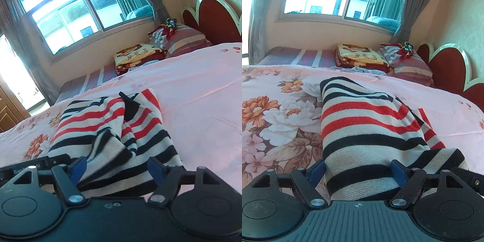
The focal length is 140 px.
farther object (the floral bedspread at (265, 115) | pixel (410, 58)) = pixel (410, 58)
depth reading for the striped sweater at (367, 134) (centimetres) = 17
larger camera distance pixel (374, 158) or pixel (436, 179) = pixel (374, 158)
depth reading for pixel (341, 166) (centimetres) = 13
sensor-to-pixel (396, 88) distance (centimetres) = 44
